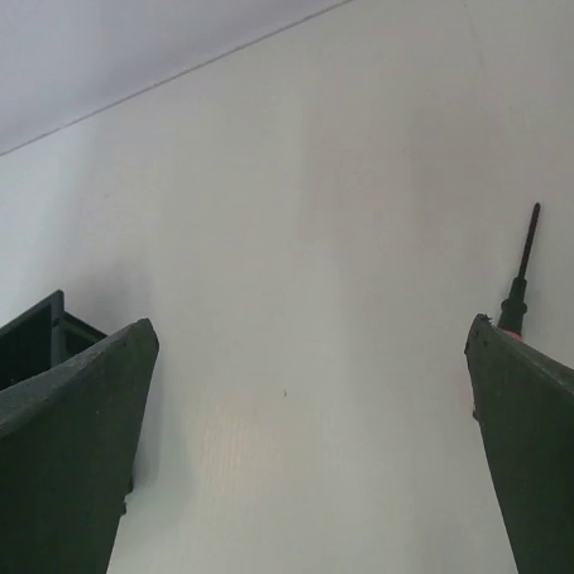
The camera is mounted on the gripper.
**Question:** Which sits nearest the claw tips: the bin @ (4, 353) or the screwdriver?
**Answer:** The fingertips lie closer to one of the bin and the screwdriver: the screwdriver.

